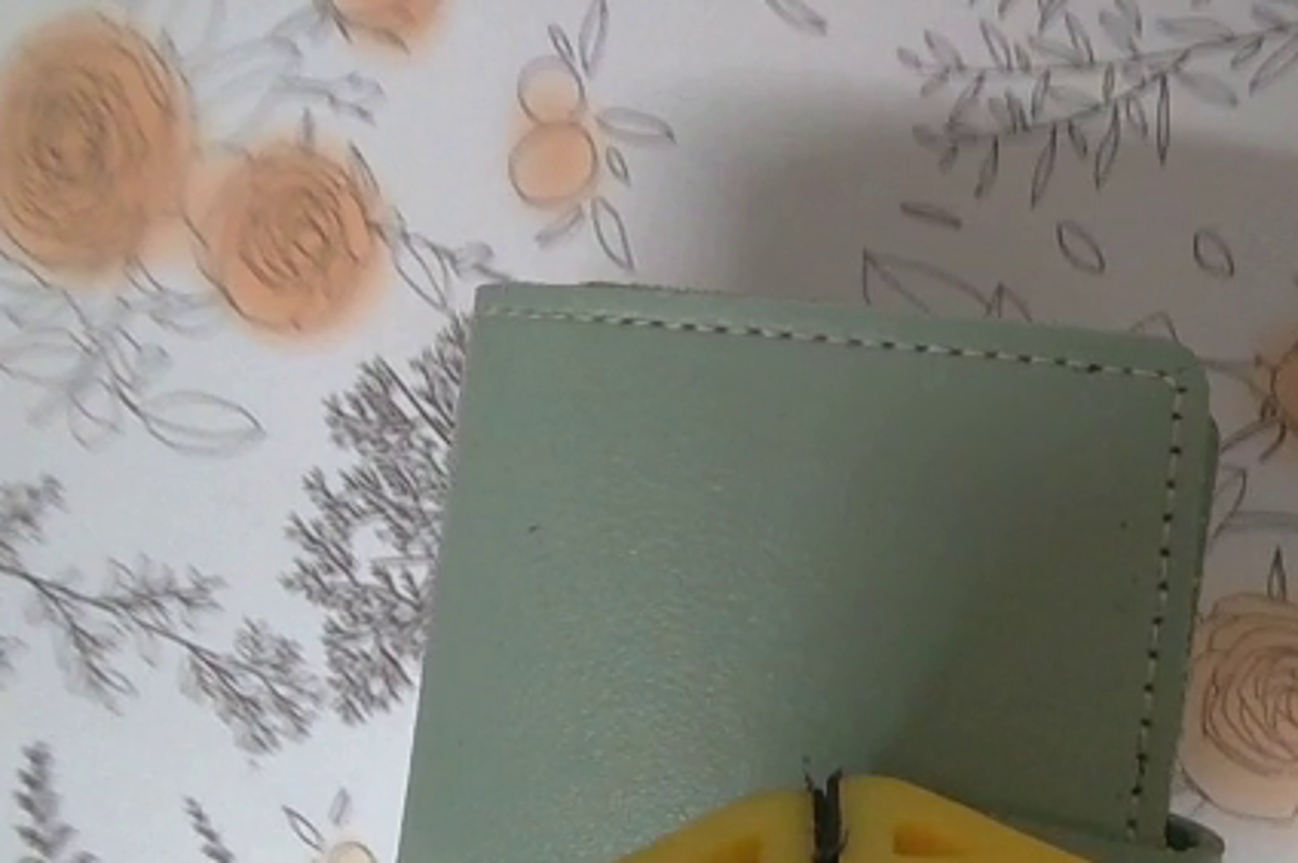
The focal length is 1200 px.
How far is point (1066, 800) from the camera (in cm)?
9.9
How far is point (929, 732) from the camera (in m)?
0.100
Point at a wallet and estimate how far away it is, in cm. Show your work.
Location: (763, 543)
Edge pixels: (433, 625), (1192, 620)
Span in pixels = sqrt((1192 - 433)^2 + (625 - 620)^2) = 759 px
Physical span ≈ 6.9 cm
Distance = focal length * physical span / span in pixels = 1200 * 6.9 / 759 = 10.9 cm
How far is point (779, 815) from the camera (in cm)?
8.4
